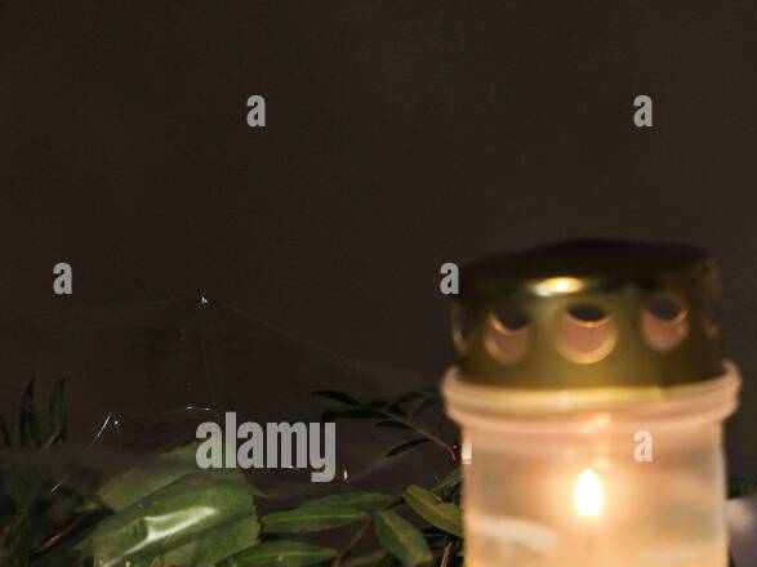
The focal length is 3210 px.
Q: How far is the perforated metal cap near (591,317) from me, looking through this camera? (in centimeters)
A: 66.5 centimetres
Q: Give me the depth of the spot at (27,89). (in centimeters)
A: 101.7 centimetres
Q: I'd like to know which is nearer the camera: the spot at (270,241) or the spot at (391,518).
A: the spot at (391,518)
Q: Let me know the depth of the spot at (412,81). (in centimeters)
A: 105.3 centimetres
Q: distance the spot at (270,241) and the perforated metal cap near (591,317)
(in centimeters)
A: 41.1 centimetres
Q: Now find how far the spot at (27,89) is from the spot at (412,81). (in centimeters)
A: 12.3 centimetres
